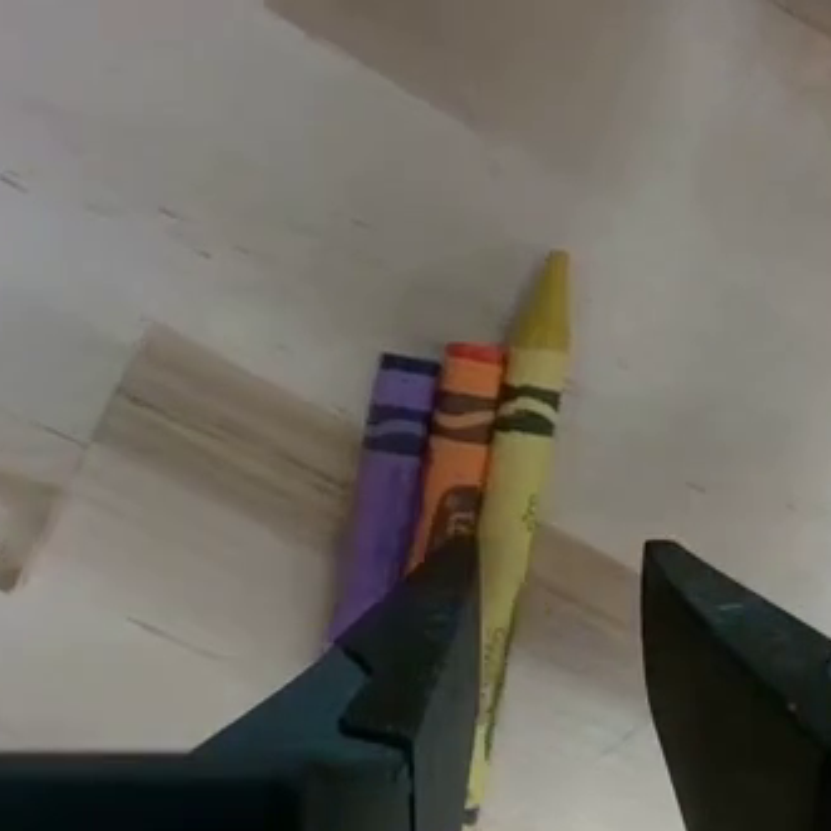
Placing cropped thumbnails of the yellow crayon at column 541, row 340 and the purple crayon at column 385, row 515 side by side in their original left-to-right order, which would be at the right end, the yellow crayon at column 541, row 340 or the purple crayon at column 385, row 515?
the yellow crayon
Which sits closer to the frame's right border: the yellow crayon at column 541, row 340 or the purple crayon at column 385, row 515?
the yellow crayon
